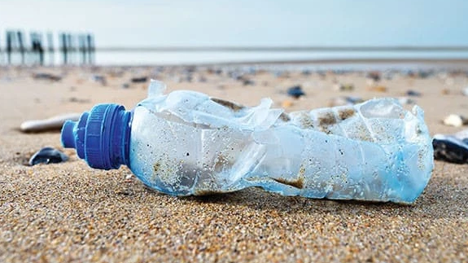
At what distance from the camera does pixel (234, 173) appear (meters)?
Approximately 0.263 meters.

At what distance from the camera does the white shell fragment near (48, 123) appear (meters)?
Approximately 0.444 meters.

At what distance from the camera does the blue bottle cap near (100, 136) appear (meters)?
Approximately 0.250 meters.

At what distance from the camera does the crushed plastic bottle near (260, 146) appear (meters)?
Approximately 0.264 meters.

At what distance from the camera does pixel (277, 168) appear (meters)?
Approximately 0.263 meters.

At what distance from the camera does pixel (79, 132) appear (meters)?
Approximately 0.254 meters.

